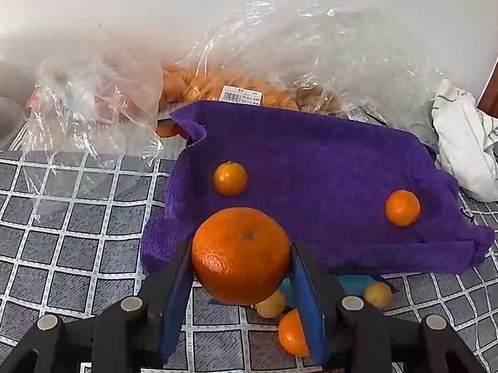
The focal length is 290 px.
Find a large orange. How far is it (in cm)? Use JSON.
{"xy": [241, 256], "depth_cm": 10.4}
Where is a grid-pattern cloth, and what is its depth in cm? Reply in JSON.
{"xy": [58, 249], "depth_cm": 22.1}
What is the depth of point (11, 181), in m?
0.25
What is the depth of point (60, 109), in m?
0.29
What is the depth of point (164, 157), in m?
0.33
